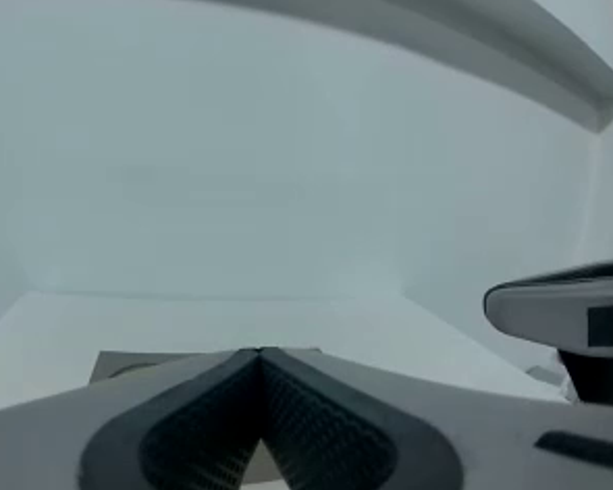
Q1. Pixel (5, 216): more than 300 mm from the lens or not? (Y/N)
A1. Y

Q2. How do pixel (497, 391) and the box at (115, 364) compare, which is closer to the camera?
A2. The box at (115, 364)

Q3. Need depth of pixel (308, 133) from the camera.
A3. 580 mm

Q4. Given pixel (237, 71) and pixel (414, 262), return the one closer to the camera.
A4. Pixel (237, 71)

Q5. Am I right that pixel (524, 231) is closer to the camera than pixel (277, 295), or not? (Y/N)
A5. N

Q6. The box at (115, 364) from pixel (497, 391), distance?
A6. 503 mm

